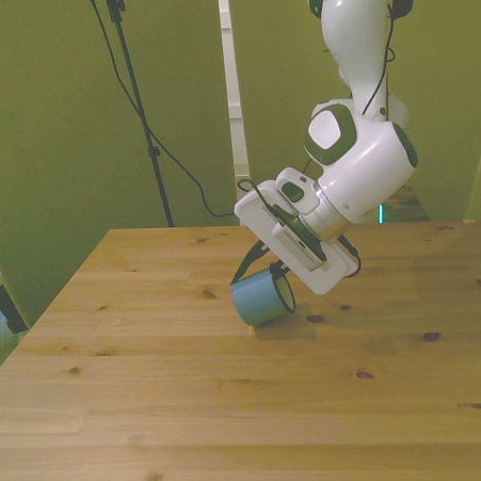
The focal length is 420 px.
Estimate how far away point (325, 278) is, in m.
0.655
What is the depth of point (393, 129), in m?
0.555
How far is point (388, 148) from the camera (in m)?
0.550
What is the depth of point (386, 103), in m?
0.730
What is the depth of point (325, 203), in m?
0.585
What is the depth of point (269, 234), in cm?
63.6
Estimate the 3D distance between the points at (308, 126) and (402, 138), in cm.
14.7
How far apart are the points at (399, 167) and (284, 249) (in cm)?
20.6
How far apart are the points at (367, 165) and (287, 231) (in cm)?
15.5
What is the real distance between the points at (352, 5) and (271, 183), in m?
0.317
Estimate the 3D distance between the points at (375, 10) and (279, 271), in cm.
44.2
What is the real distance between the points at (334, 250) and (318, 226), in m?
0.058
